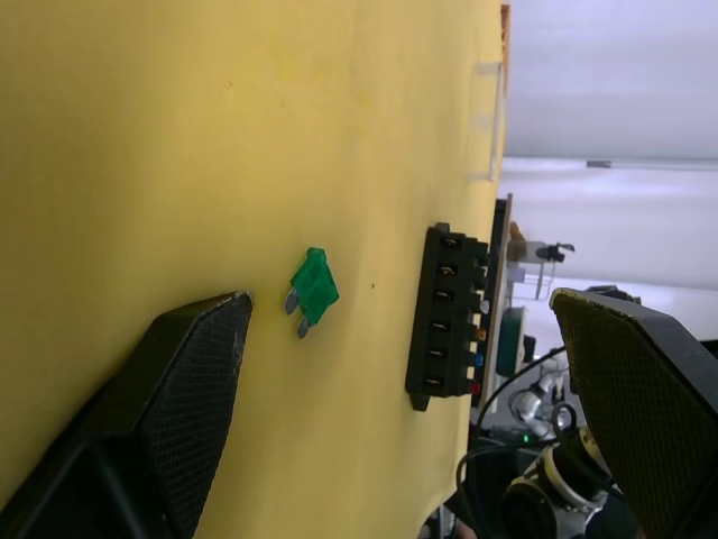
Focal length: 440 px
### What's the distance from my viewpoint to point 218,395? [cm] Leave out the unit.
8

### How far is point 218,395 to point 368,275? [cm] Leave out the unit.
10

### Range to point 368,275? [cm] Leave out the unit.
17

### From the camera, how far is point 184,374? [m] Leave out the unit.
0.07

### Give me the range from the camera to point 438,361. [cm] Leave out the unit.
24

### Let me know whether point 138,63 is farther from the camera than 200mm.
No.

